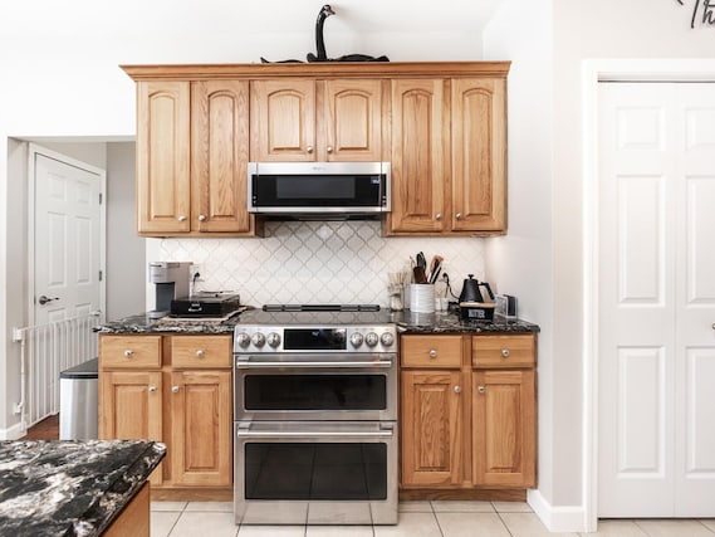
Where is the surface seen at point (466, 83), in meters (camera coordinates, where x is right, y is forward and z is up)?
(0.64, 2.72, 1.09)

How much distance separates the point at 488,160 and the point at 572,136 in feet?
1.88

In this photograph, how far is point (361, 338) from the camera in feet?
7.55

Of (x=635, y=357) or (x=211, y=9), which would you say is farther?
(x=211, y=9)

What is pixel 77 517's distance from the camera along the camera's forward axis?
2.02 feet

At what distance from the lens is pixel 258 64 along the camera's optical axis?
271 centimetres

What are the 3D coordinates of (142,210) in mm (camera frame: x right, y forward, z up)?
(-1273, 2747, 343)

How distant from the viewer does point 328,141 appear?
2741 millimetres

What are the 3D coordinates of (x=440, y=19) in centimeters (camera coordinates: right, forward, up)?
(53, 296, 159)

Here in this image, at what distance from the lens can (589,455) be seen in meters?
2.19

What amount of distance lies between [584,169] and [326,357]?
1546 millimetres

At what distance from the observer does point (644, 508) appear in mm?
2248

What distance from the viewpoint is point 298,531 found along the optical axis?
2230mm

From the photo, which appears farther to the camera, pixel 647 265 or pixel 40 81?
pixel 40 81

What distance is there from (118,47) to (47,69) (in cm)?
51

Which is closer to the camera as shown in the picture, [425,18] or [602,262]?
[602,262]

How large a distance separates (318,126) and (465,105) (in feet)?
2.87

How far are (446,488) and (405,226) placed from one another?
1.44 metres

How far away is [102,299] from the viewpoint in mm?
4463

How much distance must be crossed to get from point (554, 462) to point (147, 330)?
2.12m

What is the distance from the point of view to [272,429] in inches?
90.0
